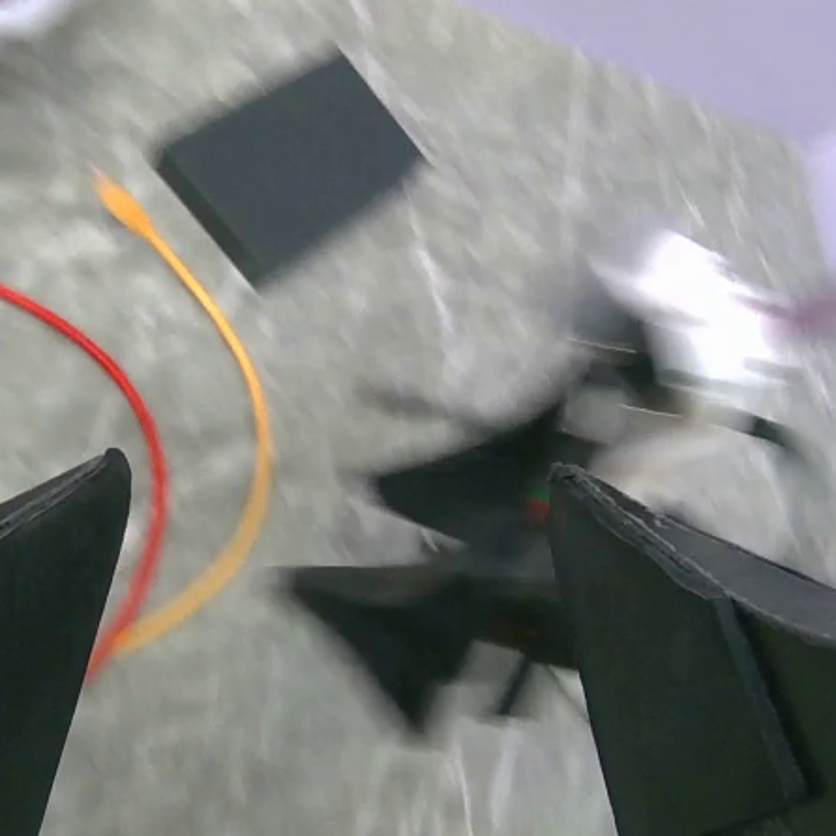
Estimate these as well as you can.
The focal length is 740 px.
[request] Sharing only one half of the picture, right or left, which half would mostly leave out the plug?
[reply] right
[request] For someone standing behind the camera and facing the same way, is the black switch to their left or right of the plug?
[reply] right
